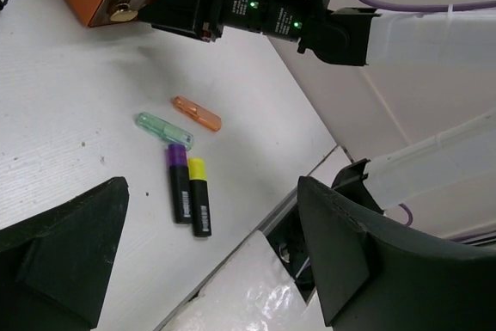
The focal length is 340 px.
Operator: Estimate depth: the orange marker. Answer in a sentence.
Robot: The orange marker is at a depth of 51.0 centimeters.
Operator: Looking at the image, is the orange marker situated on the gripper's left or right? Answer in a sentence.
Robot: Relative to the end effector, the orange marker falls on the left.
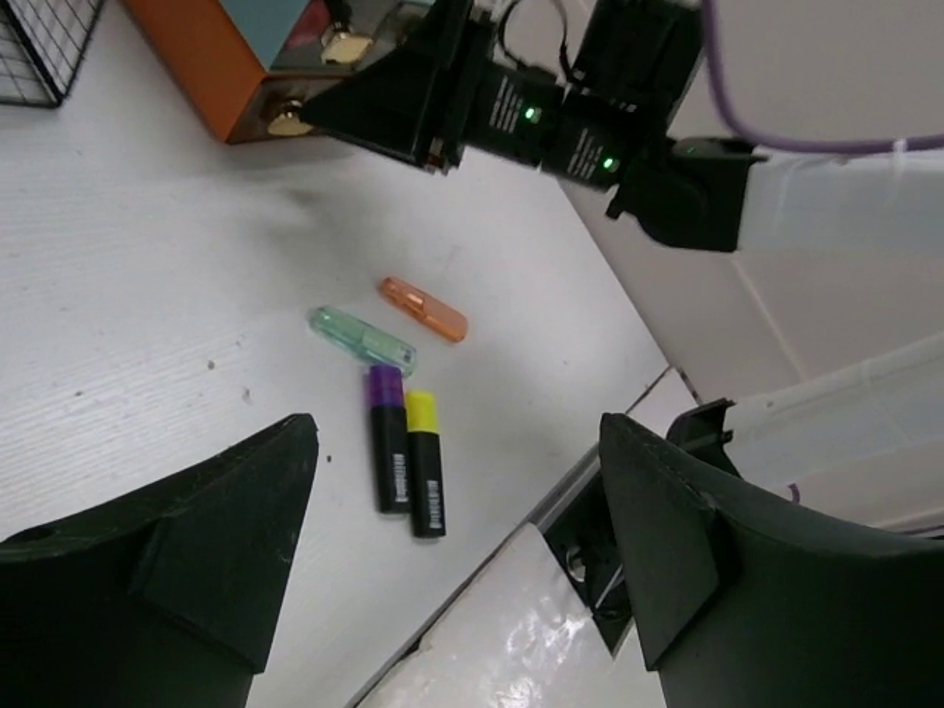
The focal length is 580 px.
Operator: Estimate depth: the orange marker. Answer in a sentence.
Robot: The orange marker is at a depth of 47.7 centimeters.
Operator: Looking at the image, is the orange marker situated on the gripper's left or right? Answer in a sentence.
Robot: Relative to the end effector, the orange marker falls on the left.
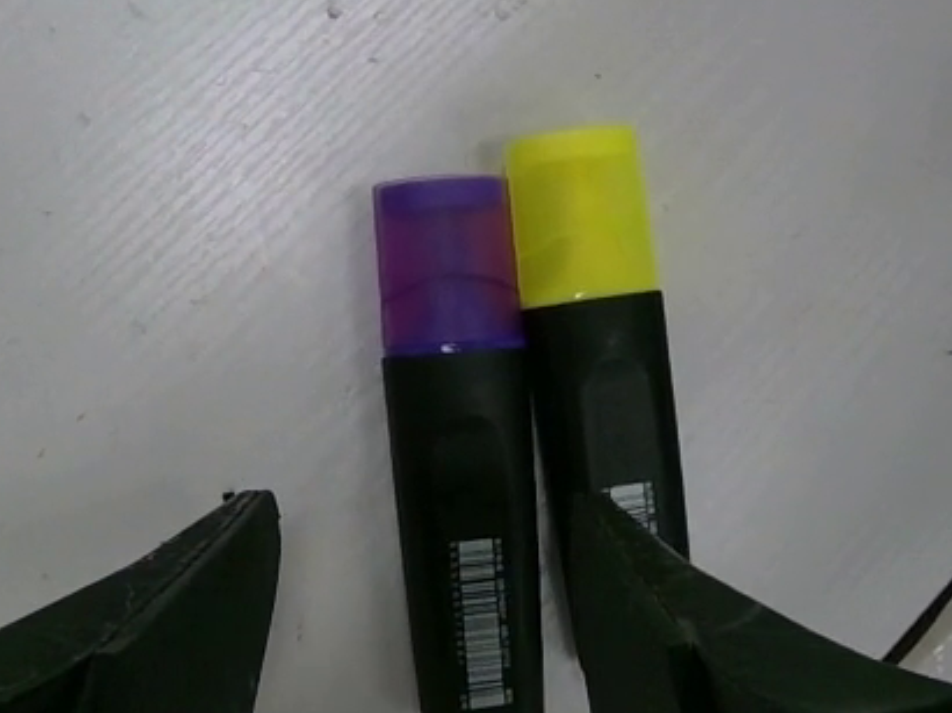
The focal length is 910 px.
Operator: Estimate depth: the yellow cap. Answer in a sentence.
Robot: The yellow cap is at a depth of 16.6 centimeters.
Operator: Looking at the image, is the yellow cap situated on the gripper's left or right? Answer in a sentence.
Robot: Relative to the end effector, the yellow cap falls on the right.
